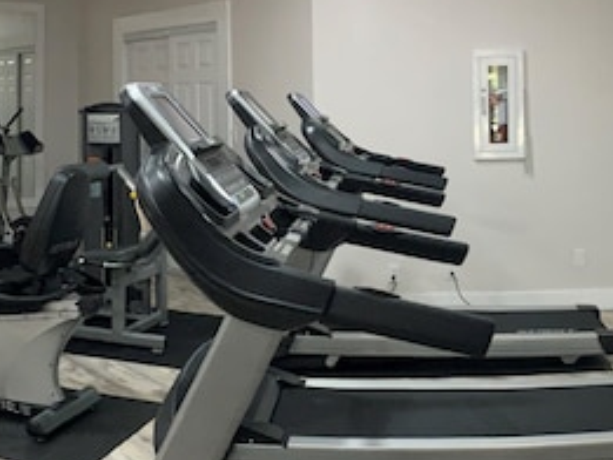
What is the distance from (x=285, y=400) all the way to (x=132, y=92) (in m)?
2.17

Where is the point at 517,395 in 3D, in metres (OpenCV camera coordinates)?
(0.78, 0.62, 4.14)

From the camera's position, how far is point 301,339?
199 inches

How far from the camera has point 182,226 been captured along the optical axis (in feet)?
5.95

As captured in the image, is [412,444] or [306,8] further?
[306,8]

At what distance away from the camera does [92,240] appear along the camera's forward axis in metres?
5.70

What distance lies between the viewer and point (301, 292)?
1784 mm

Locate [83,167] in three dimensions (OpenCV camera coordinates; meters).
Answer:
(-0.91, -0.25, 4.49)

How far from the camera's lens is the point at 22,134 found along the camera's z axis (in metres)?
8.32

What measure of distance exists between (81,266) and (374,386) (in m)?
1.66

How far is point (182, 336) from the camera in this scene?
5.85 m

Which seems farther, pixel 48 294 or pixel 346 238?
pixel 48 294

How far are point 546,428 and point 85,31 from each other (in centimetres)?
666

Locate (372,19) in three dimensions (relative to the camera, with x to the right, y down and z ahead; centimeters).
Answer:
(38, -124, 666)

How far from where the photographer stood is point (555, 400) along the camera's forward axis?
4.09 m

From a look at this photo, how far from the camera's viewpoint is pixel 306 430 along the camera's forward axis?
3709 mm

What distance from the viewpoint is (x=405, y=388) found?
4.25m

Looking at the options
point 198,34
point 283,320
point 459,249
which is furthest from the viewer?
point 198,34

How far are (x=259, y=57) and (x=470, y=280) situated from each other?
1.96 meters

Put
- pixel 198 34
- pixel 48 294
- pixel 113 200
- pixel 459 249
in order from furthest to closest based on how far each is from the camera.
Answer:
pixel 198 34 > pixel 113 200 > pixel 48 294 > pixel 459 249

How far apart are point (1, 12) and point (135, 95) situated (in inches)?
310

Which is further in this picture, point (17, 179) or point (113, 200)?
point (17, 179)

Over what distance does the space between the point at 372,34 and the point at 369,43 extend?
0.06 meters
